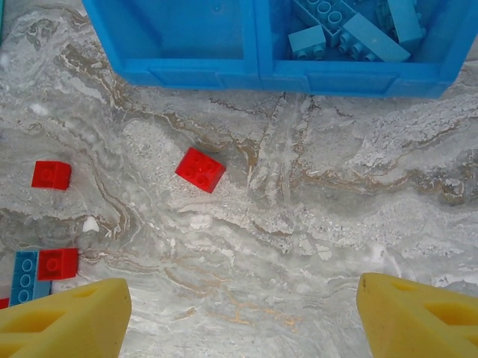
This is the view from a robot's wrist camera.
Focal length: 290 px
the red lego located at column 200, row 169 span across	4.4 cm
